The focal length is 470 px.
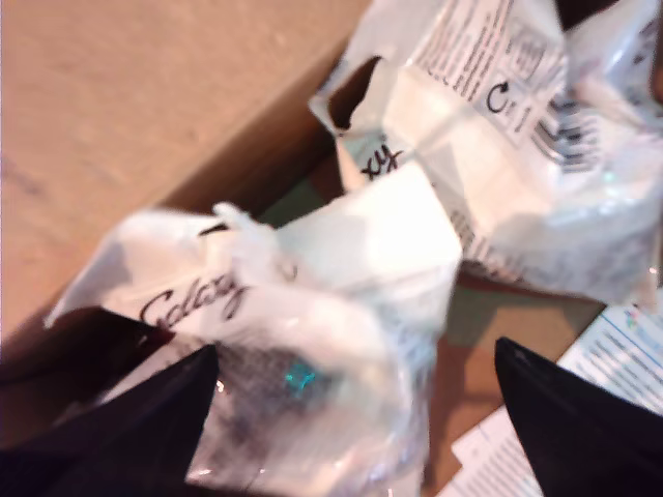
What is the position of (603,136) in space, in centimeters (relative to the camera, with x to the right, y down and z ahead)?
(5.5, -2.5, 9.8)

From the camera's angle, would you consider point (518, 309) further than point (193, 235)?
Yes

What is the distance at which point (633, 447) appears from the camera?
0.258 ft

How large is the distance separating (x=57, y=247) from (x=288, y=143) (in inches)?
2.51

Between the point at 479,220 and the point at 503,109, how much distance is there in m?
0.03

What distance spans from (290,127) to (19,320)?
81 mm

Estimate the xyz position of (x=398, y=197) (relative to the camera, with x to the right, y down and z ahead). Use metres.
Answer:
(0.015, -0.014, 0.114)

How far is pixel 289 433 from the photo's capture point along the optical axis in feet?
0.38

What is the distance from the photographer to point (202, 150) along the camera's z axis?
10.9 centimetres

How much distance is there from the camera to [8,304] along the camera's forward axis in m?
0.11

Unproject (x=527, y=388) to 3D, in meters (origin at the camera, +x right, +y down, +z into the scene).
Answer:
(0.045, 0.032, 0.112)

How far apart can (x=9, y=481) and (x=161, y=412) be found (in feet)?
0.12

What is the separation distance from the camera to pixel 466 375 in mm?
163

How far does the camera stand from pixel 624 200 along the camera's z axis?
0.10 m

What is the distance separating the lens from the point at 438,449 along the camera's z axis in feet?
0.53

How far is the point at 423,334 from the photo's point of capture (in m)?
0.11

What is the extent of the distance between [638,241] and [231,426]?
11.1 cm

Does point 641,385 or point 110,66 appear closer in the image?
point 110,66

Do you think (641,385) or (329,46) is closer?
(329,46)

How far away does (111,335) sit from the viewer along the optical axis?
0.525ft

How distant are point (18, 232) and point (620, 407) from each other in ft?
0.44
